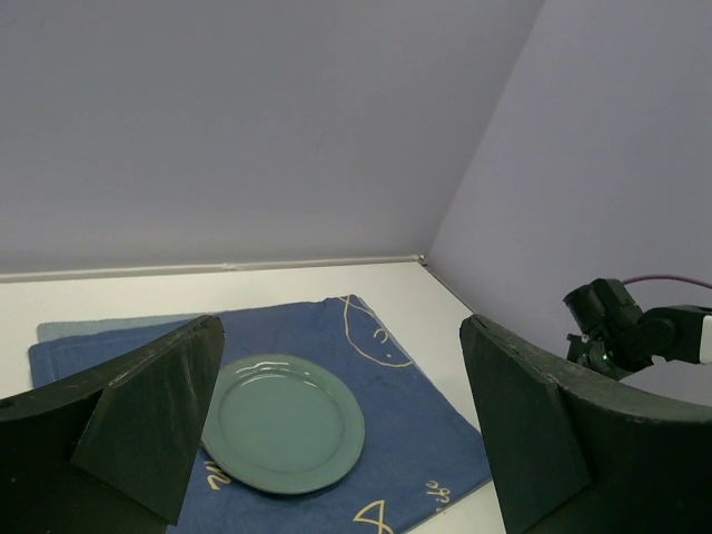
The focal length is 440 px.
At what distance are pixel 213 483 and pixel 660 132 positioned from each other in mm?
856

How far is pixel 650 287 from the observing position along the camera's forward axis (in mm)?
760

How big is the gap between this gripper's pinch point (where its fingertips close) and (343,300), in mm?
700

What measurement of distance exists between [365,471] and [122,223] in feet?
1.745

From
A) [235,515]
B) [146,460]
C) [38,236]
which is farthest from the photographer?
[38,236]

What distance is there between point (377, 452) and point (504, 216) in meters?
0.626

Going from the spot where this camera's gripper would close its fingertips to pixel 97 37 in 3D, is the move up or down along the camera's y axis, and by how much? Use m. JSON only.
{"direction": "up", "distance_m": 0.313}

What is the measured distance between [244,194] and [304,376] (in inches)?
13.79

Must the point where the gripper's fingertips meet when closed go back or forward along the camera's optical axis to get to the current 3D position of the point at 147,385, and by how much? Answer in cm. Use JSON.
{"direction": "back", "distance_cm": 5.1}

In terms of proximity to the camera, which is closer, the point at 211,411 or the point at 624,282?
the point at 211,411

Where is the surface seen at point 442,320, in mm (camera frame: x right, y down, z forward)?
(176, 101, 923)

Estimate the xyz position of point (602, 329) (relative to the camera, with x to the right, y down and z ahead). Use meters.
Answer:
(0.307, 0.071, 0.545)

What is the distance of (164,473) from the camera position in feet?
0.347

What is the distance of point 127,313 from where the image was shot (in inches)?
25.61

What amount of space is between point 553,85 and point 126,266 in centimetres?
88.2

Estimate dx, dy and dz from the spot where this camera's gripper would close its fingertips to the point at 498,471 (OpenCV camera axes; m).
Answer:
(0.043, 0.037, -0.034)

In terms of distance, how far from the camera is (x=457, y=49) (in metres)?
0.837

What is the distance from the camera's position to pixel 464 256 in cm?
108.0

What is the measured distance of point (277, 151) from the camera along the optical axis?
76.8 cm

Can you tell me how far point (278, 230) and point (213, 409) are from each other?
0.418m

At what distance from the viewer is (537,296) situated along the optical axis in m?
0.932

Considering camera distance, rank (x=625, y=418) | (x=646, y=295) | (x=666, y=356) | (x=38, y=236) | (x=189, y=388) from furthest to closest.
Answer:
(x=646, y=295), (x=38, y=236), (x=666, y=356), (x=189, y=388), (x=625, y=418)

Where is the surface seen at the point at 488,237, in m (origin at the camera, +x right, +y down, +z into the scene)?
(0.304, -0.084, 1.020)

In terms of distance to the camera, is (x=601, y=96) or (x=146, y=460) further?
(x=601, y=96)

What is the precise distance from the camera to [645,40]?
0.737 m

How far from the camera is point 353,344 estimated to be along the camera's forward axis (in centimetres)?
74.9

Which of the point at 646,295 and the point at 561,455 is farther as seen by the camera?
the point at 646,295
